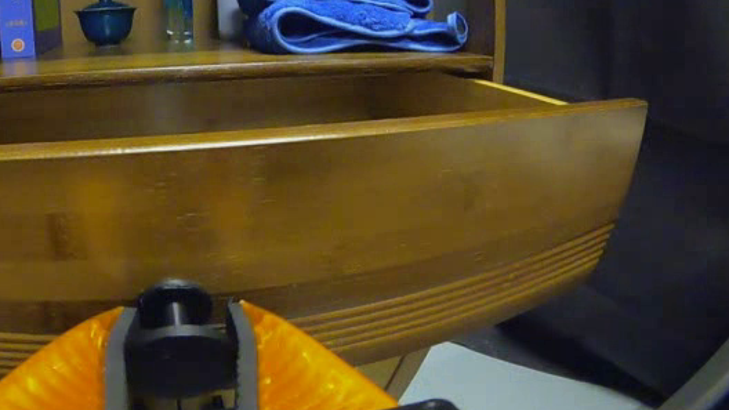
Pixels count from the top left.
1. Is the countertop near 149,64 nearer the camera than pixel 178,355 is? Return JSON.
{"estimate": false}
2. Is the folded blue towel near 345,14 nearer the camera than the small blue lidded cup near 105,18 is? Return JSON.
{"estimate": true}
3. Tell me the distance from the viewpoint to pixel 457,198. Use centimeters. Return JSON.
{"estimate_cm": 19.0}
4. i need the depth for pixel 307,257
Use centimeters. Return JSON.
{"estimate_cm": 16.7}
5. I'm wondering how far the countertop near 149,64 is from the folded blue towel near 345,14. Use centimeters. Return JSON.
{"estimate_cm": 15.8}
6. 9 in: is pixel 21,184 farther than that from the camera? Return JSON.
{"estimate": false}
